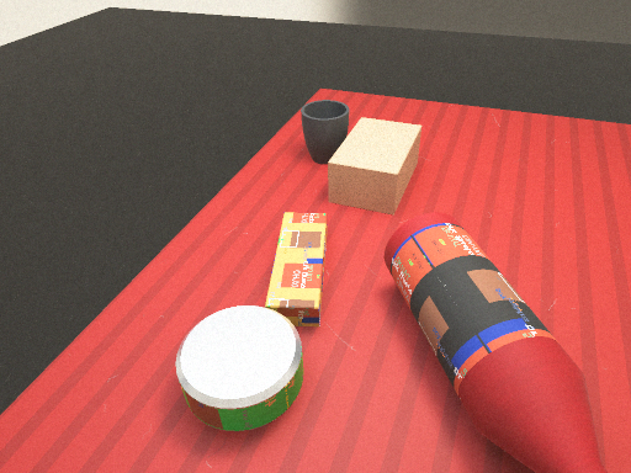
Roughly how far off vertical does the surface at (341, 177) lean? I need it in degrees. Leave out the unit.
0
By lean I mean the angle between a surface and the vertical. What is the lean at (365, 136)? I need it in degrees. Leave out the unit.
90
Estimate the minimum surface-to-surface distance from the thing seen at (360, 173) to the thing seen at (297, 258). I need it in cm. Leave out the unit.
4.8
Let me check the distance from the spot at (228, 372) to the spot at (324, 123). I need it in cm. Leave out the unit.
31.8
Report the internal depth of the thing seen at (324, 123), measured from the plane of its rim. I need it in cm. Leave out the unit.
6.0
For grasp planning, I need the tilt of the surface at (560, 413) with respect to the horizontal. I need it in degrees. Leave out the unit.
28
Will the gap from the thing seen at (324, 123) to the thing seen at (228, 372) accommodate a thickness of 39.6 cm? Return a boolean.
False
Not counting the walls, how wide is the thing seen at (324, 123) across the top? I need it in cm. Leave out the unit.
4.9
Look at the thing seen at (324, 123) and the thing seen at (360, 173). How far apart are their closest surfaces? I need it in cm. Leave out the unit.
1.0
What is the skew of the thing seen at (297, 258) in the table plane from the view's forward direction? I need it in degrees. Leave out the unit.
5
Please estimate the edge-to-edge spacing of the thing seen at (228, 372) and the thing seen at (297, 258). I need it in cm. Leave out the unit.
0.8
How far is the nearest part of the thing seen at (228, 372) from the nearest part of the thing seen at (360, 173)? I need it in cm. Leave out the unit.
18.6
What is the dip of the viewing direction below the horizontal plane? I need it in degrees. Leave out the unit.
39
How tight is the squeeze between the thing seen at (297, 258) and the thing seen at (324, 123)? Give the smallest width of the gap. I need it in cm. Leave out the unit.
12.3
